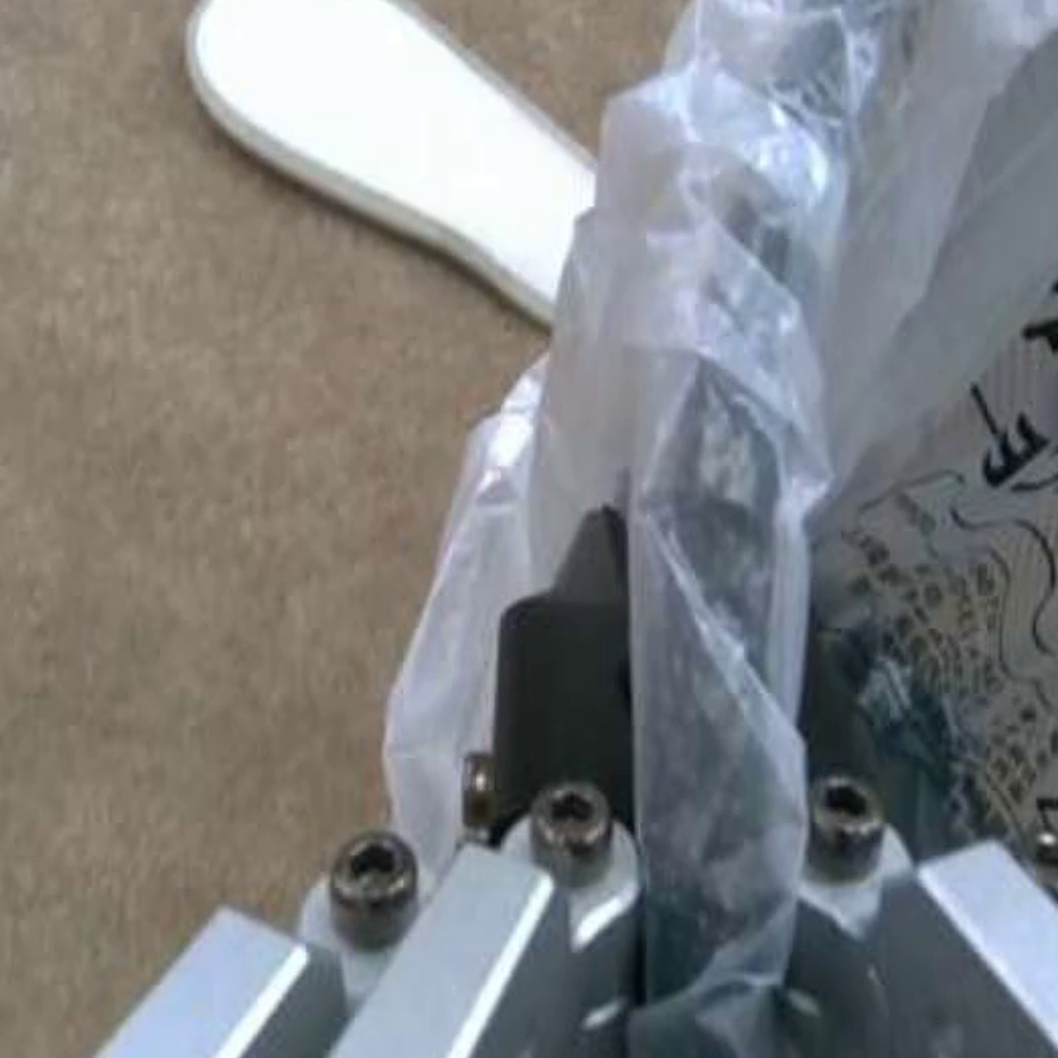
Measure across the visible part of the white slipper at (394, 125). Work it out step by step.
True span ≈ 10.0 cm
Endpoints: (348, 205), (447, 35)
Apparent span = √((447 − 348)² + (205 − 35)²) = 197 px
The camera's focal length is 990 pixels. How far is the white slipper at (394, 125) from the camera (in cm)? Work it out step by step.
Depth = focal length × true span ÷ apparent span = 990 × 10.0 ÷ 197 = 50.3 cm
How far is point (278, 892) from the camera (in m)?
0.387
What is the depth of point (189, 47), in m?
0.522
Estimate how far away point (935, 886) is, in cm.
8.5
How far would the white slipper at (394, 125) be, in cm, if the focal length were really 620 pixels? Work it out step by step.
Depth = focal length × true span ÷ apparent span = 620 × 10.0 ÷ 197 = 31.5 cm
